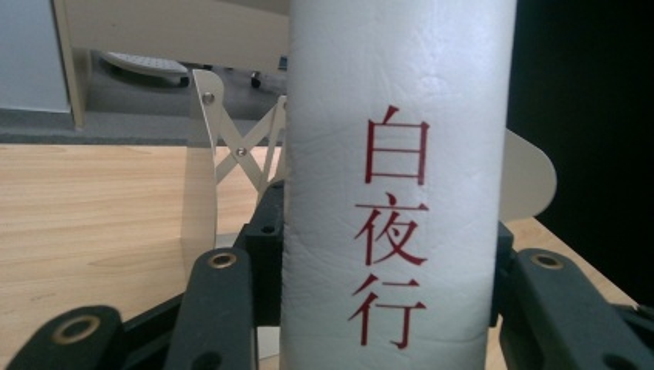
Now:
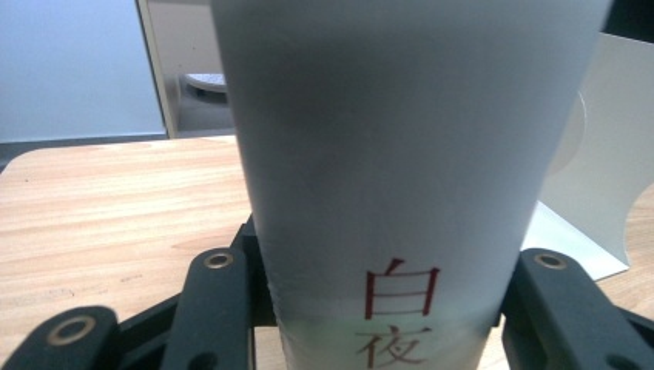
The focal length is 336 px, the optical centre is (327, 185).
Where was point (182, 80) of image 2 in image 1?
[95, 54]
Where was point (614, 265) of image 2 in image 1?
hidden
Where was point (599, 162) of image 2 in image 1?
hidden
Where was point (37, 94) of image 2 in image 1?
out of view
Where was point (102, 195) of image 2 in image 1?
[6, 204]
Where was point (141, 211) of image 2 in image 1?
[54, 225]
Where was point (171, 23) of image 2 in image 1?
out of view
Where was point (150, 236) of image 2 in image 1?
[64, 252]
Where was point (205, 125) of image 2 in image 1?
[120, 108]
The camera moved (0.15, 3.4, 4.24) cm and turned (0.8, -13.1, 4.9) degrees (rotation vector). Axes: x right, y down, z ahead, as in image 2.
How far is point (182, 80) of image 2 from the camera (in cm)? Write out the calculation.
Same point in image 1: (95, 54)
Lens distortion: small
With the camera's turn undone = (95, 54) rotated by (-0.8, 13.1, -4.9) degrees = (187, 89)
Shift in y = 89 - 80 = 9 px, too small to triangulate
Depth ≈ 187.3 cm
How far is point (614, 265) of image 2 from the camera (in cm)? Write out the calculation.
Same point in image 1: hidden, so can't triangulate
Depth ≈ 30.0 cm
